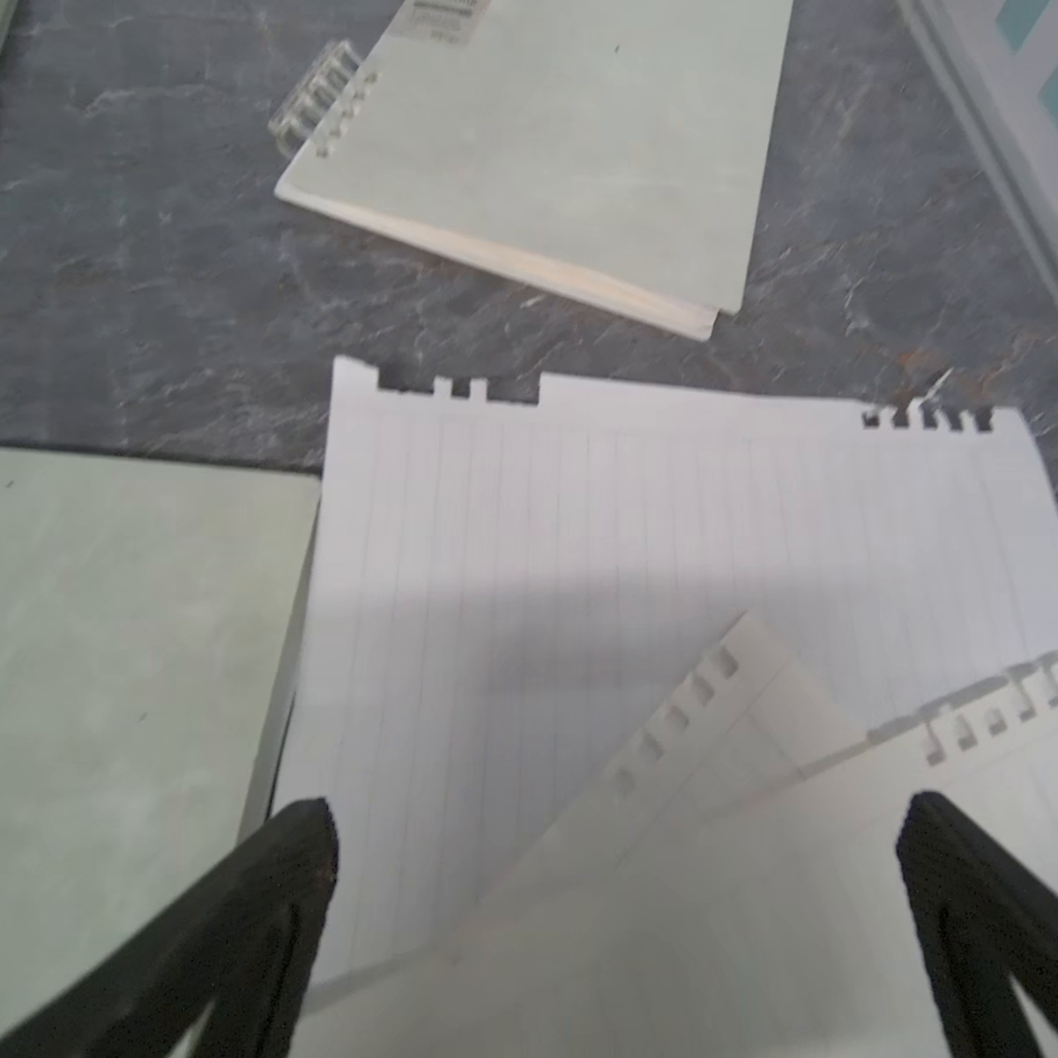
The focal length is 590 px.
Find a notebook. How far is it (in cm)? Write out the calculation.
Pixel: (536, 137)
Endpoints: (293, 94), (762, 172)
Apparent size = √((762 - 293)² + (172 - 94)²) = 475 px
Physical size ≈ 17.3 cm
Distance from the camera = focal length · physical size / apparent size = 590 · 17.3 / 475 = 21.5 cm
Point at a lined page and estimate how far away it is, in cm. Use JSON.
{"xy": [548, 545], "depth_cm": 15.8}
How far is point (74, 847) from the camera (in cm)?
11.8
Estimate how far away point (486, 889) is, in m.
0.128
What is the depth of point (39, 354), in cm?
16.5
